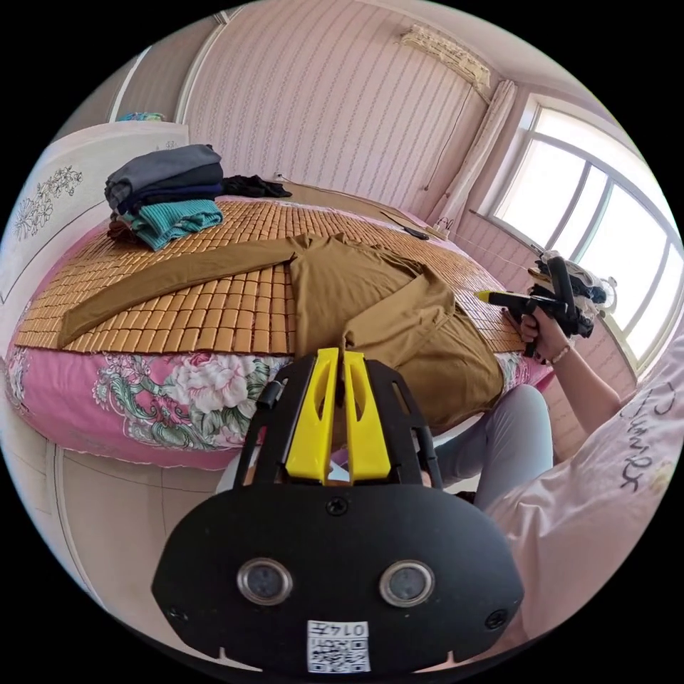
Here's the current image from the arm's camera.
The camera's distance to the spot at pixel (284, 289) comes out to 14 inches.
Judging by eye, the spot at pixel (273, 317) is 12 inches from the camera.
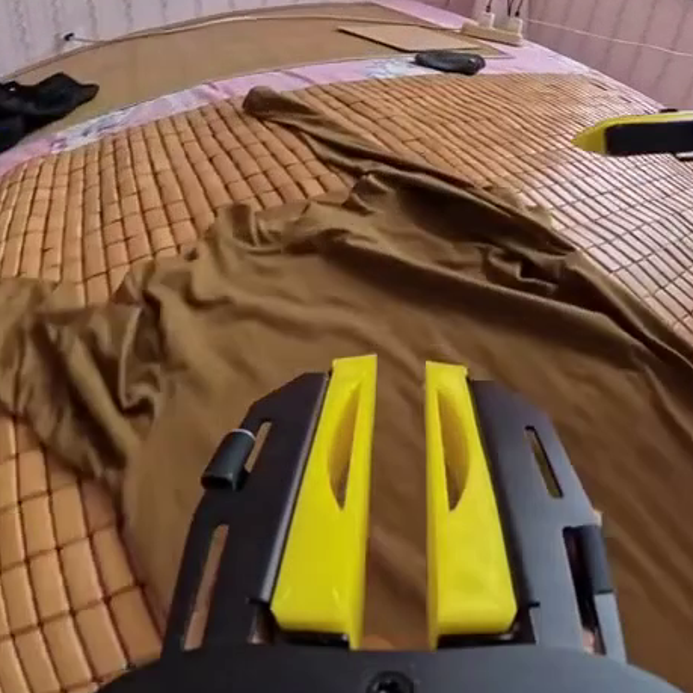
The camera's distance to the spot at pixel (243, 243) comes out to 16 inches.
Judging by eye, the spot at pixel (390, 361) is 12 inches from the camera.
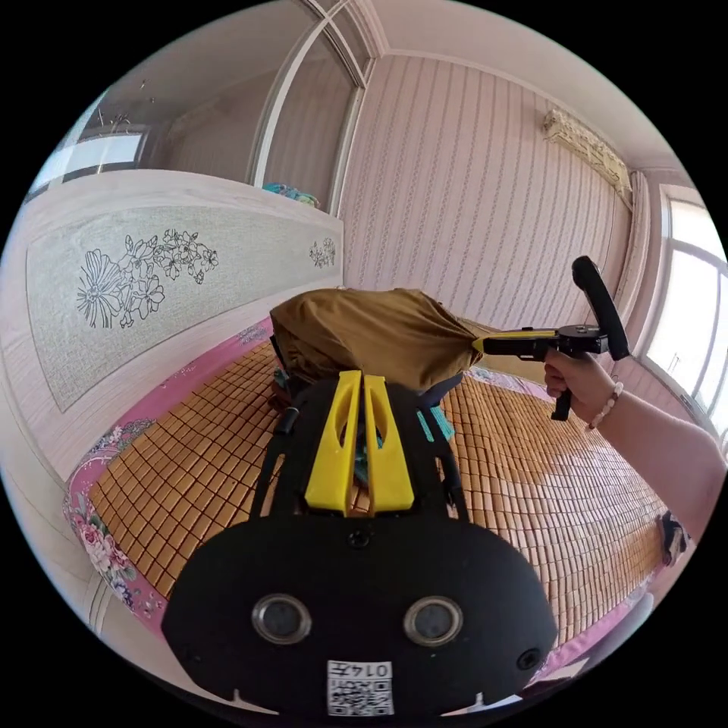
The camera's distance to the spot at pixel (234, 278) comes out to 25 inches.
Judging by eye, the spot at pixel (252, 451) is 15 inches from the camera.
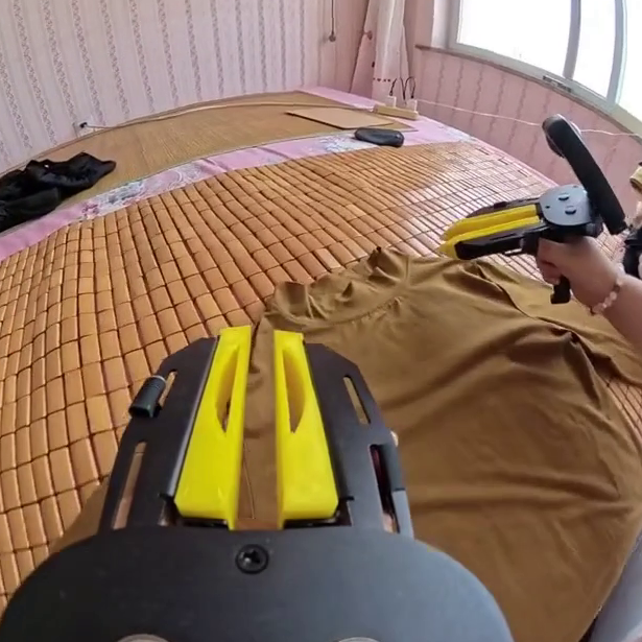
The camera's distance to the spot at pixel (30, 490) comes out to 6 inches.
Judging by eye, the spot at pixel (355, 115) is 41 inches from the camera.
